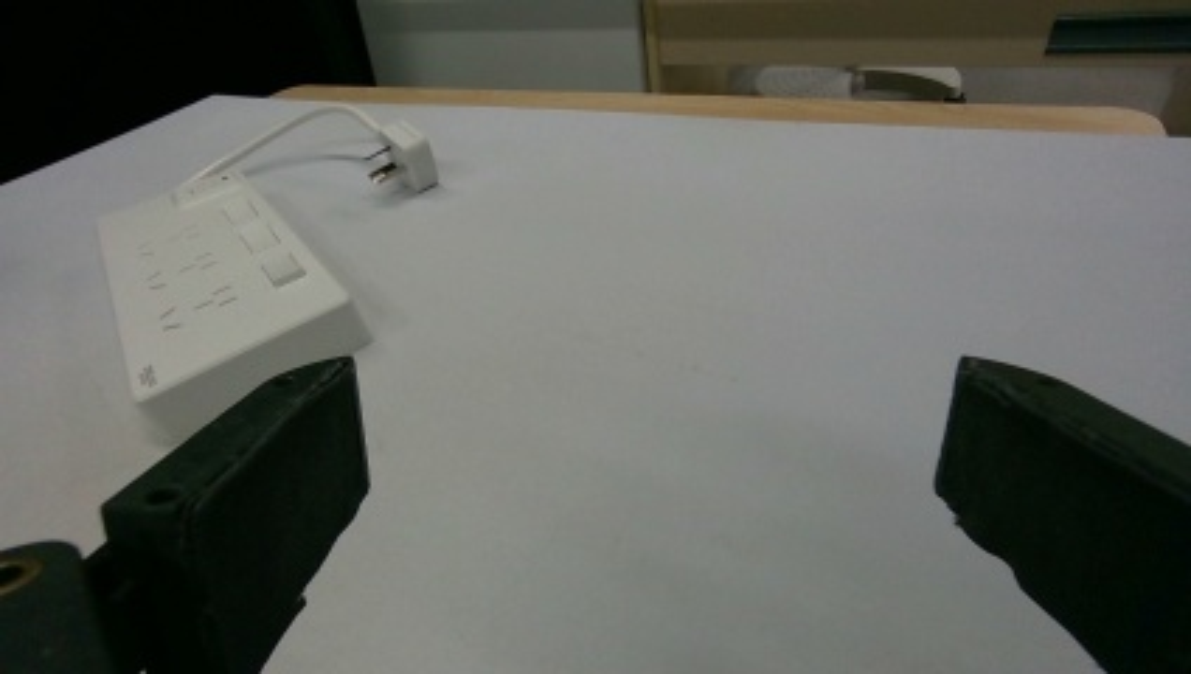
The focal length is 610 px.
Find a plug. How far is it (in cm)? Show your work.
Pixel: (411, 164)
Endpoints: (402, 182), (411, 126)
Apparent size = sqrt((411 - 402)**2 + (182 - 126)**2) = 57 px
Real size ~ 3.4 cm
Distance = focal length * real size / apparent size = 610 * 3.4 / 57 = 36.4 cm
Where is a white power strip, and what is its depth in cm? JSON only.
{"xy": [237, 313], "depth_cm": 25.4}
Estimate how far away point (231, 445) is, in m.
0.07
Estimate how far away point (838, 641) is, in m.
0.15
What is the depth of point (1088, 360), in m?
0.20
